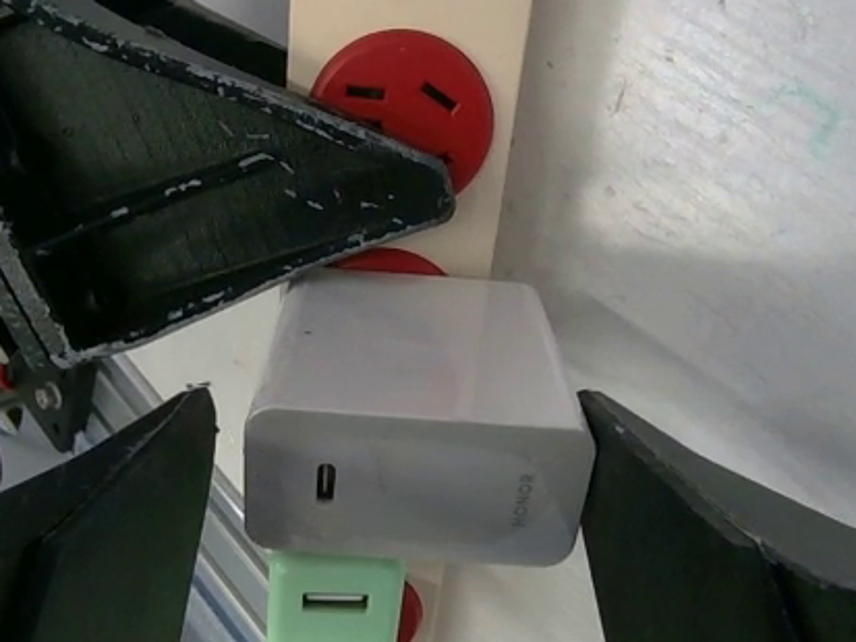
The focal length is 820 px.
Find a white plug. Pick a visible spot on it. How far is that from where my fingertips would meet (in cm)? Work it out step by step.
Where the fingertips would meet: at (390, 409), depth ≈ 14.9 cm
White plug: at (415, 431), depth ≈ 12.2 cm
Ahead = object depth − fingertip depth = 12.2 − 14.9 = -2.7 cm
Right of the fingertips ≈ 0.4 cm
Down from the fingertips ≈ 0.0 cm
Distance = √(ahead² + right² + down²) = √((-2.7)² + 0.4² + 0.0²) = 2.7 cm
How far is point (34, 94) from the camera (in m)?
0.15
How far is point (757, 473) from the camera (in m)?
0.17
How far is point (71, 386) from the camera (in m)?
0.38
